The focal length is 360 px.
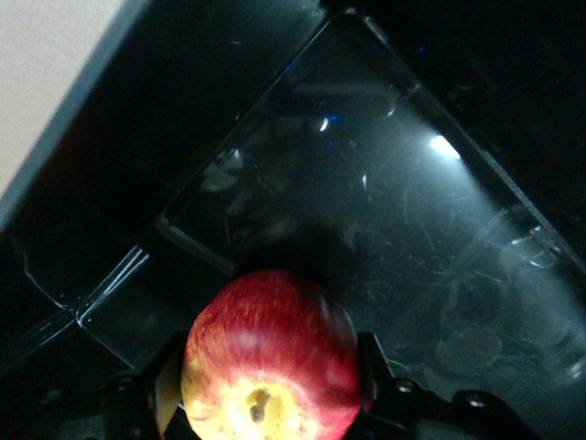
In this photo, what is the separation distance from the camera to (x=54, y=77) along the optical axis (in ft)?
0.541

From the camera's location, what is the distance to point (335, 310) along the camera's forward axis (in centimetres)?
14.4

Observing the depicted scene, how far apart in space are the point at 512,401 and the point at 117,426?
196 millimetres

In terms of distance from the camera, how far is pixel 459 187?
156 mm

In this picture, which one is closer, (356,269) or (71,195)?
(71,195)

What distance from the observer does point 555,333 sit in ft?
0.568

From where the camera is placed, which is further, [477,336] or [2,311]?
[477,336]

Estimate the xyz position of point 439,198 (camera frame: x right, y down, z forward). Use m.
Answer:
(0.065, -0.011, 0.159)

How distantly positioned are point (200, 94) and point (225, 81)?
0.043 ft

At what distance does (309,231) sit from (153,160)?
0.260ft

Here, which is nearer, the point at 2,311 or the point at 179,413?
the point at 2,311

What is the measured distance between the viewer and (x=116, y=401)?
10.3 centimetres

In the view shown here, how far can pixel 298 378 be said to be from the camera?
12.0cm

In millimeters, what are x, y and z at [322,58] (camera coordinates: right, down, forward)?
(11, -68, 145)

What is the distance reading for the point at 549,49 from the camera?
11.3cm

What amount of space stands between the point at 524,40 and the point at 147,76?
117 millimetres

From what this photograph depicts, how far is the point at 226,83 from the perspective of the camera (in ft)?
0.393
